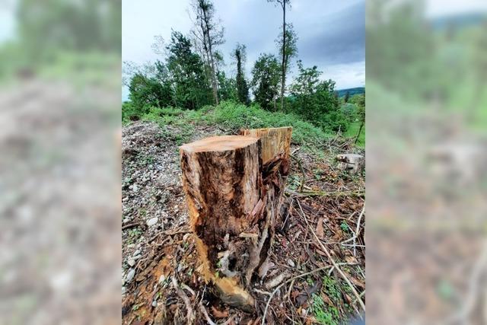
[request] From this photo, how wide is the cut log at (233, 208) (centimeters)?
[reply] Around 41.5 cm.
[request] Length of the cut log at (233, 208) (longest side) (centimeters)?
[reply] Around 78.0 cm.
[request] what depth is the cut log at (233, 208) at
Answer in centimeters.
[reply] Around 106.5 cm.
